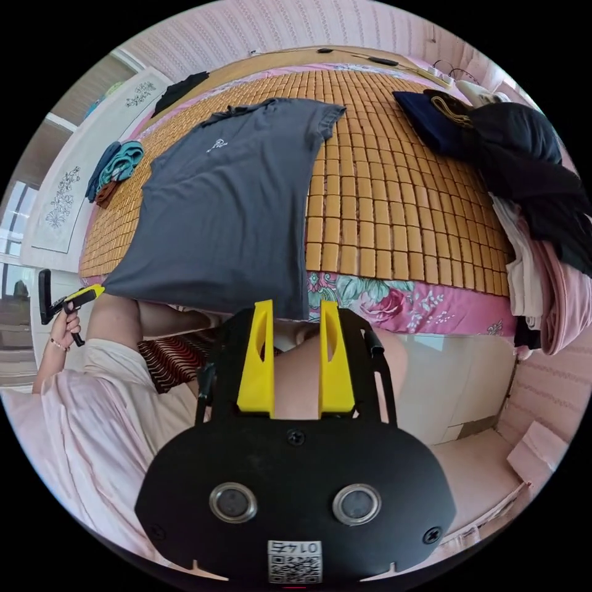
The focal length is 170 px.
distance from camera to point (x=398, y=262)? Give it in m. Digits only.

0.195

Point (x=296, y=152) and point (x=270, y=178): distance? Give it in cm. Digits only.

7.2

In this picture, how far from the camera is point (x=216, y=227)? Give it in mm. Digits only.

252

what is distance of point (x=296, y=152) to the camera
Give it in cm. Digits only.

23.0

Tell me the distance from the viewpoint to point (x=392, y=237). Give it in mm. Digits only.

200

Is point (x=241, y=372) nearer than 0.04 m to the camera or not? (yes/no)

no

